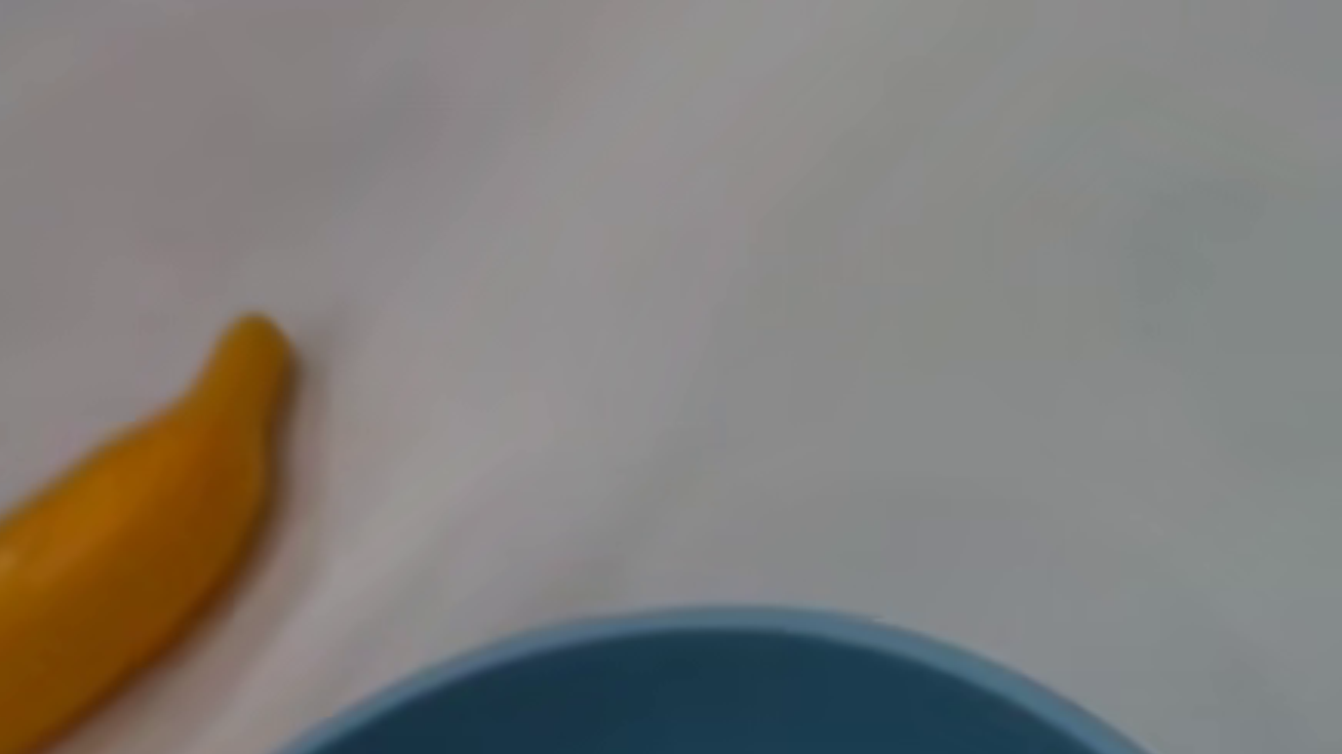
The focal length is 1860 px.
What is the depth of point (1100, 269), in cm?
30.8
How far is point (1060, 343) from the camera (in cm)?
30.1
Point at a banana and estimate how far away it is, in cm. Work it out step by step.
Position in the image: (93, 558)
Opposite edges: (46, 484), (171, 648)
Span in pixels = sqrt((171 - 46)^2 + (648 - 484)^2) = 206 px
Physical span: about 3.5 cm
Depth = focal length * physical span / span in pixels = 1860 * 3.5 / 206 = 31.6 cm
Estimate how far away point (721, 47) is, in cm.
38.1
